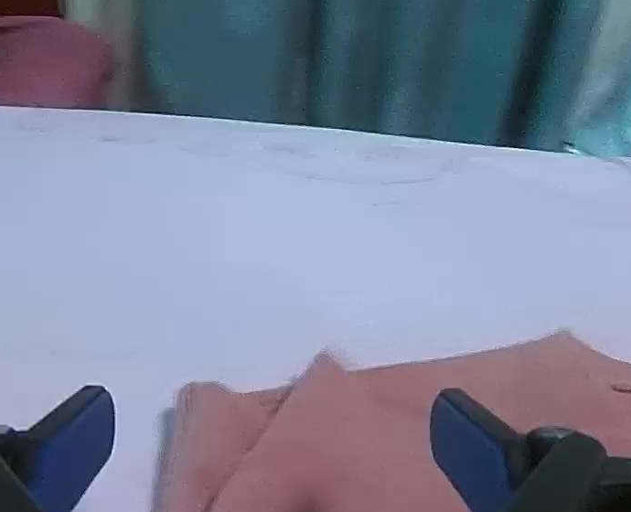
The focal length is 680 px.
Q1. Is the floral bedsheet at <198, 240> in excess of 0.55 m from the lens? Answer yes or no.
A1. no

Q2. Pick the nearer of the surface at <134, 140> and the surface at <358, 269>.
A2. Going with the surface at <358, 269>.

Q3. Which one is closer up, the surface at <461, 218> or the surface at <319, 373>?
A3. Looks like the surface at <319, 373>.

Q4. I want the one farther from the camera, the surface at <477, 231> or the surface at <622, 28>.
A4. The surface at <622, 28>.

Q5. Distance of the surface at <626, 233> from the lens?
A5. Its depth is about 0.415 m.

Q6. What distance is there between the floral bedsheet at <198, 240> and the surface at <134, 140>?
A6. They're about 0.116 m apart.

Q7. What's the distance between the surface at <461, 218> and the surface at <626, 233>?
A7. Approximately 0.118 m.

